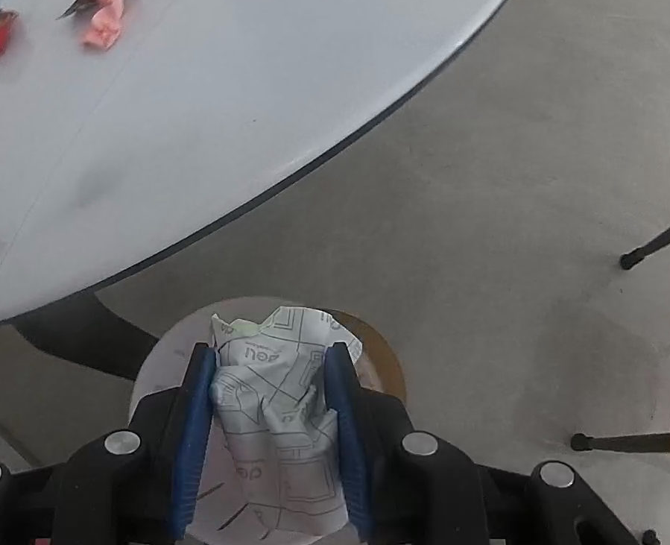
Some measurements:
The nearer to the camera, of the spot at pixel (531, 30) and the spot at pixel (267, 399), is the spot at pixel (267, 399).
The spot at pixel (100, 43) is at a depth of 27.1 cm.
The spot at pixel (19, 431) sits 92.8 cm from the camera.
The spot at pixel (557, 422) is at a depth of 85.7 cm.
Comparing the spot at pixel (454, 544) and the spot at pixel (423, 405), the more distant object is the spot at pixel (423, 405).
From the spot at pixel (454, 544) to the spot at pixel (531, 30) it is 143.6 cm.
